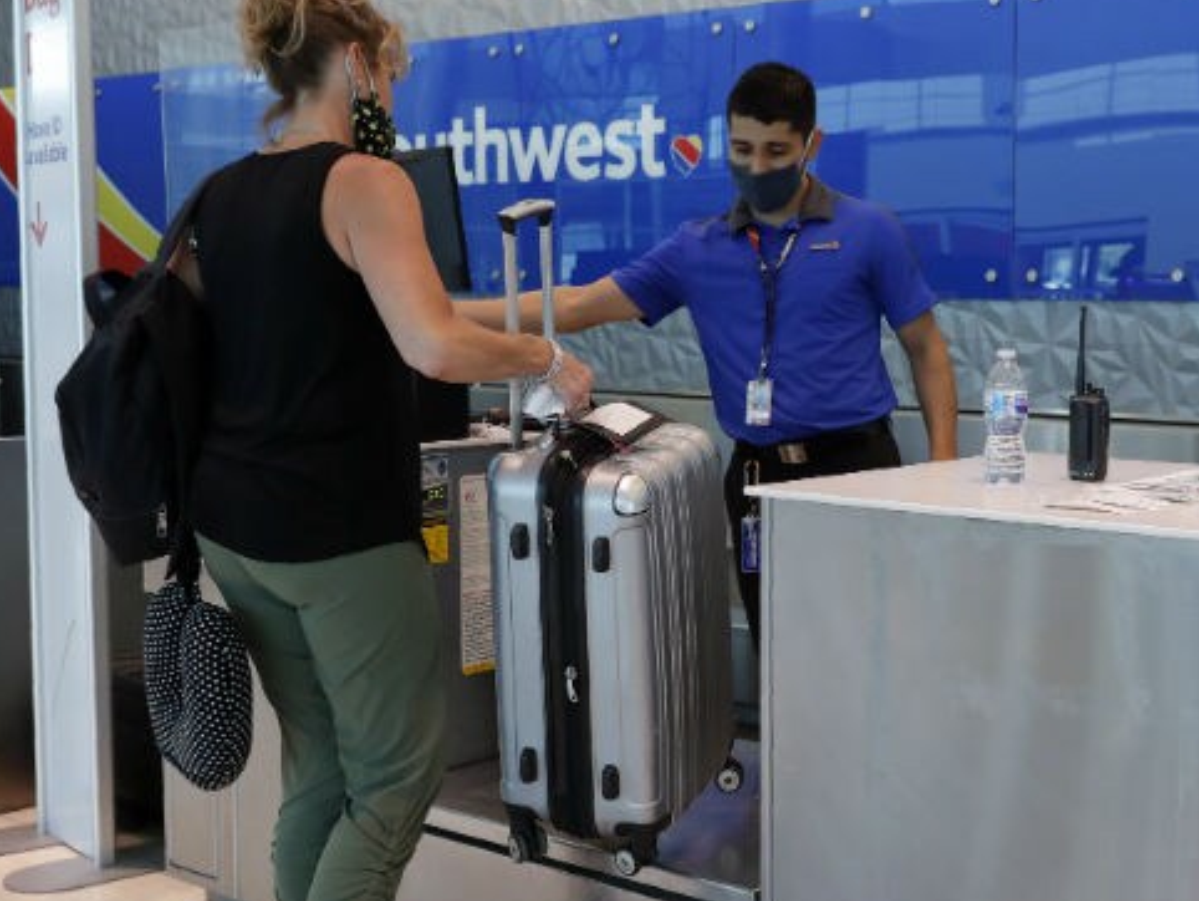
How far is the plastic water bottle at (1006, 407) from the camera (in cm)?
273.2
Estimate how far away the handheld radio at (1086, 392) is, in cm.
275.4
